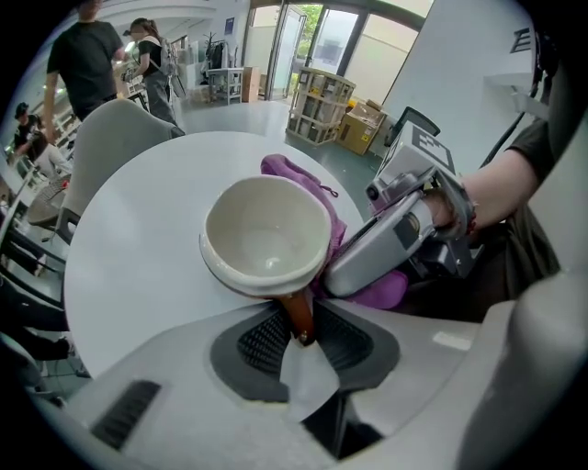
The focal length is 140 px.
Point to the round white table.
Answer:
(138, 267)

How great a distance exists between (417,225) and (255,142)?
30.7 cm

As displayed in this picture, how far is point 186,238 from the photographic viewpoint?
135mm

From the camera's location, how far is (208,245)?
84mm

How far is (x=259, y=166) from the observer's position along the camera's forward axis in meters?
0.23

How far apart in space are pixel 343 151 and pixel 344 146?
248 mm

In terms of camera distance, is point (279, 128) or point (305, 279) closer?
point (305, 279)

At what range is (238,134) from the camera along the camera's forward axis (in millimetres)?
254

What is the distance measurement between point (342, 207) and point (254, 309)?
213 millimetres

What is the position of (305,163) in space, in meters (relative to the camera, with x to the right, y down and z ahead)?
(0.012, -0.137, 0.270)

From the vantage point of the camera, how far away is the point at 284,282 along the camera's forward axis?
0.282 feet

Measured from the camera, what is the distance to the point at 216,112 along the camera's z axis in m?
1.79

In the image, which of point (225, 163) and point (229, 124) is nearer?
point (225, 163)

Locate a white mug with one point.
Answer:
[266, 233]

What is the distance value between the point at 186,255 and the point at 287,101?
3.98 metres

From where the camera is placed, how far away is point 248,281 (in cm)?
8.0

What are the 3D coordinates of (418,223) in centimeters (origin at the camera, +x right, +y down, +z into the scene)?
(8.4, -0.4, 8.0)

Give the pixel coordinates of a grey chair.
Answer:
(115, 138)

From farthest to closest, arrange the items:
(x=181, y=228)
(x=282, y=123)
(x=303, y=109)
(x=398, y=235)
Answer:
(x=282, y=123), (x=303, y=109), (x=181, y=228), (x=398, y=235)

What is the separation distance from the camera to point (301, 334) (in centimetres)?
9.3
